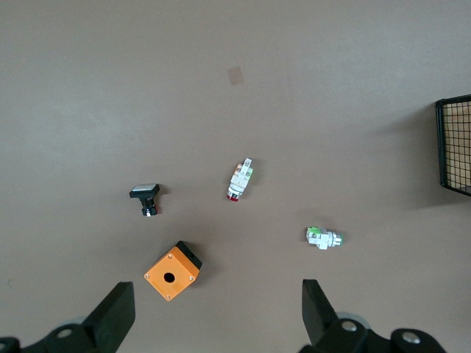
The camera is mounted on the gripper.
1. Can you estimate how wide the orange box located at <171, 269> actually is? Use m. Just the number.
0.097
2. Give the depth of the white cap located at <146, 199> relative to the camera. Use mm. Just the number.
562
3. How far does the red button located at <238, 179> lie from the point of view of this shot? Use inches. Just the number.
20.6
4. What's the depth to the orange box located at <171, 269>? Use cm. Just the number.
54.3
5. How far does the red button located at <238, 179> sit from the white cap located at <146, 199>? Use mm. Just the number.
190
